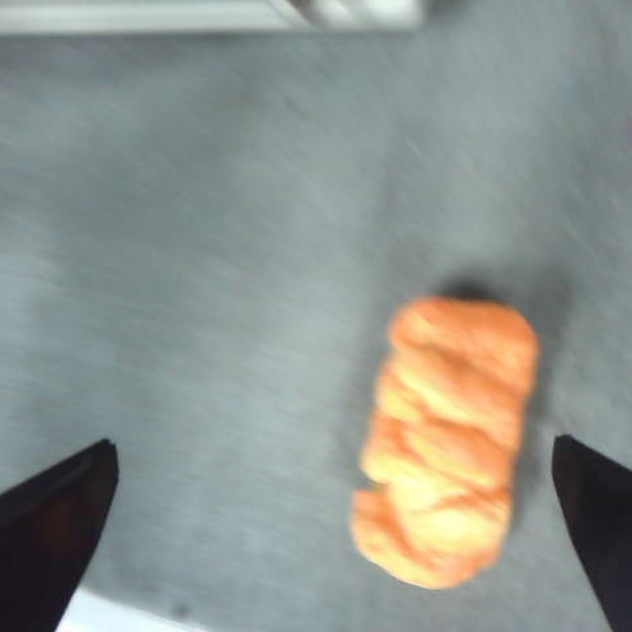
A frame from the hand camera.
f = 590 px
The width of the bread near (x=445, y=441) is 5.7 cm.
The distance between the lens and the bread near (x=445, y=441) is 21.6 cm.
